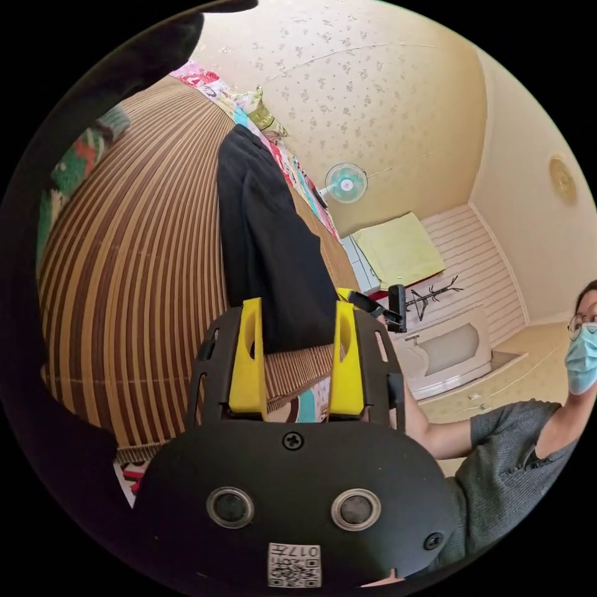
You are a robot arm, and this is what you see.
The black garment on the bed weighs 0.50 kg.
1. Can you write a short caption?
A gripper reaches toward a dark garment lying on a striped bed cover.
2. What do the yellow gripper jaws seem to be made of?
They seem to be made of plastic.
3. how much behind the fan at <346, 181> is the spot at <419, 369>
0.83 m
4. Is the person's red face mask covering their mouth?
Yes, but the mask is light blue.
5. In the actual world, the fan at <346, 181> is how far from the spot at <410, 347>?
2.49 m
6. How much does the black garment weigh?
The black garment weighs 0.50 kg.
